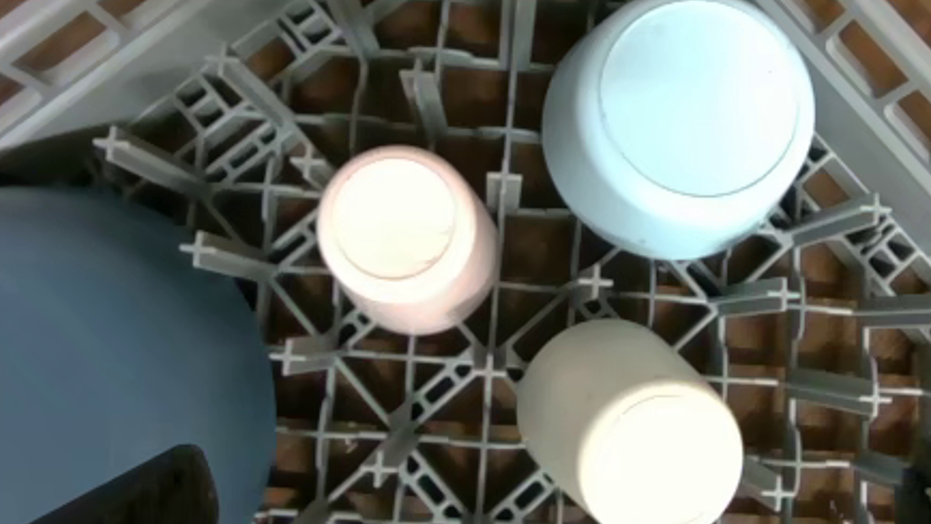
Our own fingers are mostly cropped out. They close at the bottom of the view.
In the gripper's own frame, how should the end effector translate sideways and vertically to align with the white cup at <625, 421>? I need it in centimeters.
2.5 centimeters right, 7.4 centimeters down.
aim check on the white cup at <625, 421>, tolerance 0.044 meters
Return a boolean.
False
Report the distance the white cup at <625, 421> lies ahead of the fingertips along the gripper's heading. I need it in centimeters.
11.1 centimeters forward.
